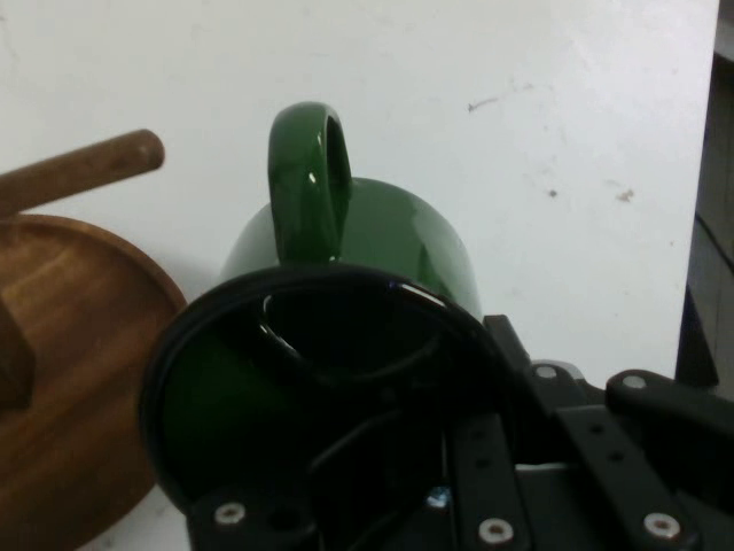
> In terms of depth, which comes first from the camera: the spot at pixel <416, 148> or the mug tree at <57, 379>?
mug tree at <57, 379>
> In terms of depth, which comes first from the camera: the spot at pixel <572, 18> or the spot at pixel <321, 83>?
spot at pixel <321, 83>
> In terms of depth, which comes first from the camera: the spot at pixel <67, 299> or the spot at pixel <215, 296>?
spot at pixel <215, 296>
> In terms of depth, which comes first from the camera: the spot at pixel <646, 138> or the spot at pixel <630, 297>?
spot at pixel <630, 297>
